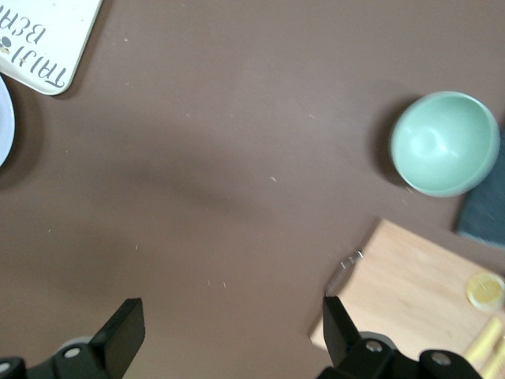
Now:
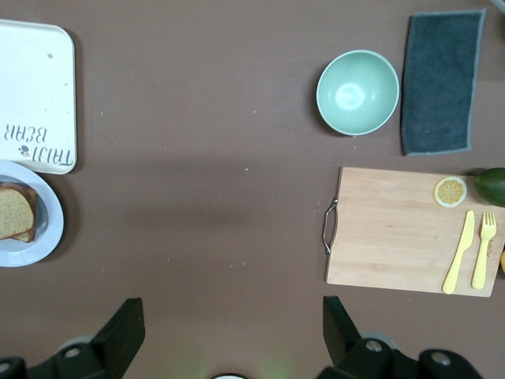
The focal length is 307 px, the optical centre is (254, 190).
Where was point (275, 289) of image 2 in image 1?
[249, 325]
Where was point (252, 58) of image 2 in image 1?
[334, 53]
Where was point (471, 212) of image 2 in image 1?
[496, 320]
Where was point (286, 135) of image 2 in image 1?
[336, 158]
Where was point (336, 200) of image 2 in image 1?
[359, 252]
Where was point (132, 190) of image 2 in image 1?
[125, 149]
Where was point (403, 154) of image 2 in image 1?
[453, 230]
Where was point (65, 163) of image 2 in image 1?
[54, 82]
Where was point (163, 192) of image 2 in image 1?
[163, 166]
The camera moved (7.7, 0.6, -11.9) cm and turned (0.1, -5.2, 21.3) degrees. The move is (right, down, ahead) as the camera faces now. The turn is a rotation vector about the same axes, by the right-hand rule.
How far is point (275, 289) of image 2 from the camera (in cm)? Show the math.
In image 1: (249, 325)
Lens distortion: small
Without the rotation = (249, 325) rotated by (-0.1, 5.2, -21.3) degrees = (326, 314)
Disparity in x = 326 - 275 = 51 px
Pixels from centre = 326 - 254 = 72 px
Depth = (focal length * move right - pixels from centre * move ahead) / disparity = (307 * 7.7 - 72 * (-11.9)) / 51 = (2363.9 - (-856.8)) / 51 = 3220.7 / 51 = 63.2 cm
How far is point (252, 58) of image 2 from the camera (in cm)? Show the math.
In image 1: (334, 53)
Lens distortion: small
Without the rotation = (334, 53) rotated by (-0.1, 5.2, -21.3) degrees = (307, 26)
Disparity in x = 307 - 252 = 55 px
Pixels from centre = 307 - 254 = 53 px
Depth = (focal length * move right - pixels from centre * move ahead) / disparity = (307 * 7.7 - 53 * (-11.9)) / 55 = (2363.9 - (-630.7)) / 55 = 2994.6 / 55 = 54.4 cm
